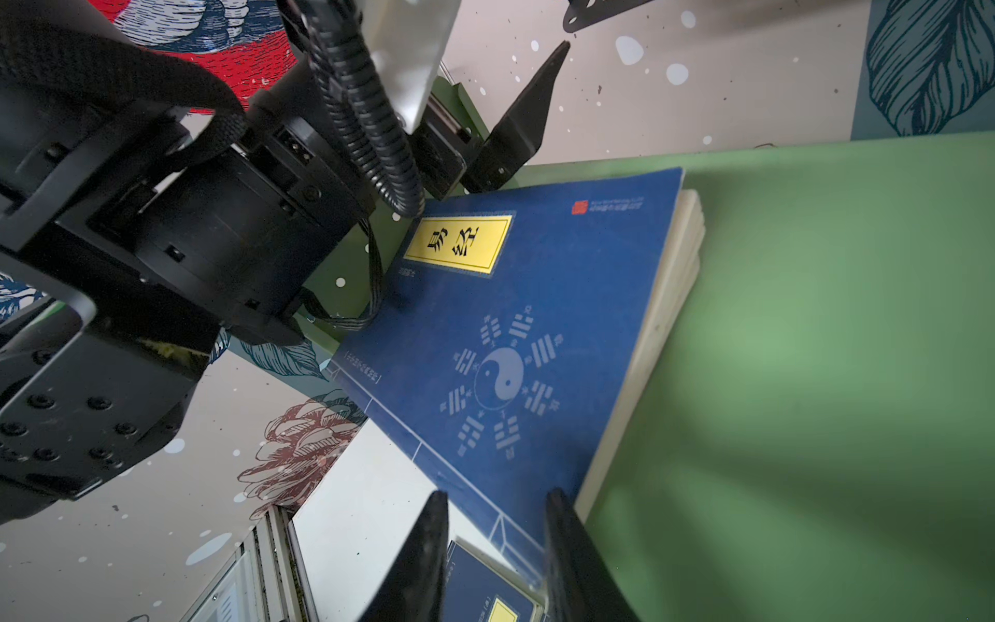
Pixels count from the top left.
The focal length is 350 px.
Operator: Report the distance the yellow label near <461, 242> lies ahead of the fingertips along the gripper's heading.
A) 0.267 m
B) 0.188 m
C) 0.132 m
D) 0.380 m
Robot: C
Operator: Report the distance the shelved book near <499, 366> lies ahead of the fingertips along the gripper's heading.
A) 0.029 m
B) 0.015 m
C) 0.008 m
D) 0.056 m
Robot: D
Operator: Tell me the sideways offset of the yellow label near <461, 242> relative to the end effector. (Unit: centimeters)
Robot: Left by 1.7 cm
